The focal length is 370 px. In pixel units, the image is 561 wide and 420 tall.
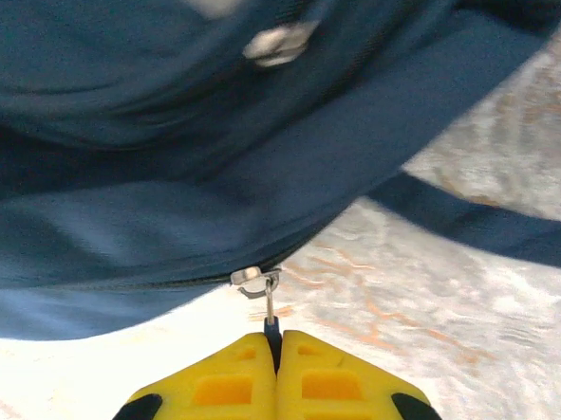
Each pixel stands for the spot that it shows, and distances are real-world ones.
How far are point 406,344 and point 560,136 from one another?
131mm

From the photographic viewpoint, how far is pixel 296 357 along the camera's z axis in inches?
3.05

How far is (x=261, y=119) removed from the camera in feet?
0.492

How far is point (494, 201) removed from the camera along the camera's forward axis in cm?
19.0

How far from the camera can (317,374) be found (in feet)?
0.234

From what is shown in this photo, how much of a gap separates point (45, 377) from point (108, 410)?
4.0cm

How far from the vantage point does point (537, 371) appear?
0.186 meters

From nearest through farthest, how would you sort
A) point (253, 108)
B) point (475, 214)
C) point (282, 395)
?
point (282, 395), point (253, 108), point (475, 214)

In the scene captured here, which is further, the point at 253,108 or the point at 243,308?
the point at 243,308

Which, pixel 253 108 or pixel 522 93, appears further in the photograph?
pixel 522 93

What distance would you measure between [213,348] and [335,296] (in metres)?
0.071

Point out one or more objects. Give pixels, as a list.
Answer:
- metal slider [253, 278]

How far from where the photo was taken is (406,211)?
0.191 metres

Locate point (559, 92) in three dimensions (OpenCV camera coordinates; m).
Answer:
(0.142, -0.060, 0.190)

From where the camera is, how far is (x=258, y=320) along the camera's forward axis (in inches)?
7.63

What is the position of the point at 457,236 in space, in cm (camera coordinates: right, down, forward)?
(8.9, 1.3, 18.8)

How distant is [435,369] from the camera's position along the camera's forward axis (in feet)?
0.618

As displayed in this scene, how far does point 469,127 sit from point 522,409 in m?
0.144
